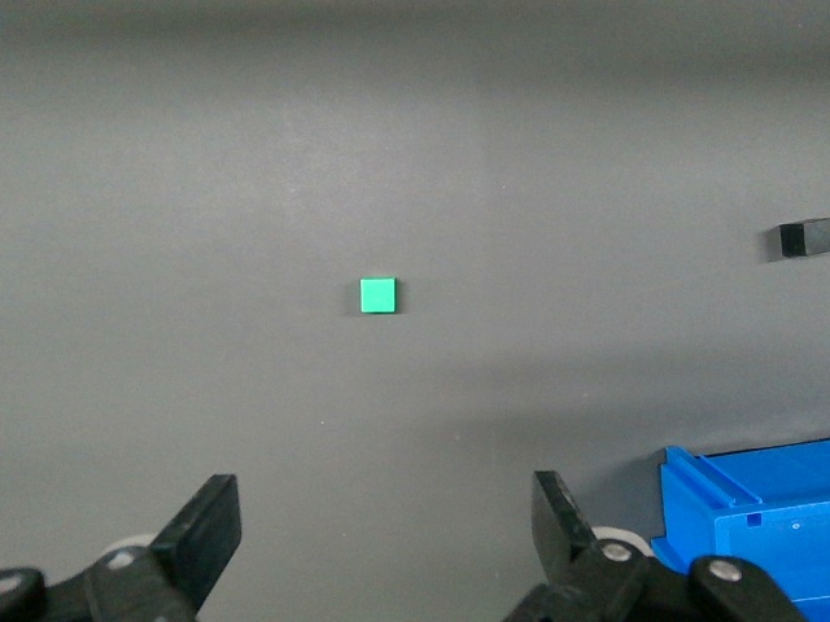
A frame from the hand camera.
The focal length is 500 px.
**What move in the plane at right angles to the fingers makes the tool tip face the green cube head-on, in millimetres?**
36 to the left, 59 up

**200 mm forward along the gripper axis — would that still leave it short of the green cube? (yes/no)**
yes

